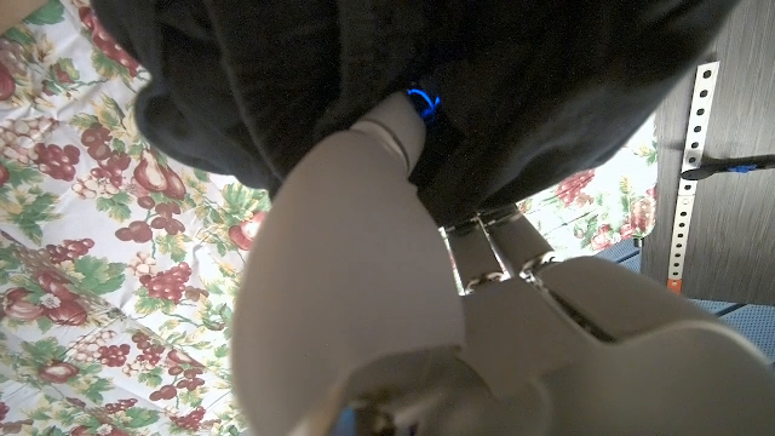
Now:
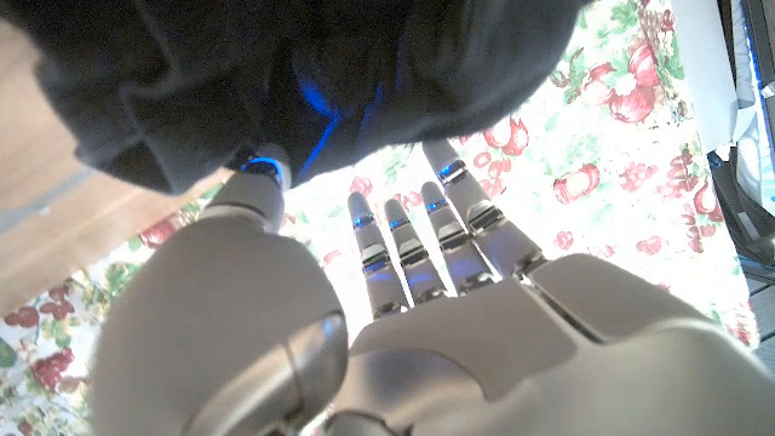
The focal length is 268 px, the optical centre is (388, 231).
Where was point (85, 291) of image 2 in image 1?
out of view
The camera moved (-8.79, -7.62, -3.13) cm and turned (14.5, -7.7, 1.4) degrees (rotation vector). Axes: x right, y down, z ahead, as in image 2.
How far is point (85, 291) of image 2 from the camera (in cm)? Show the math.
Match in image 1: out of view, so can't triangulate
Estimated depth ≈ 54.6 cm
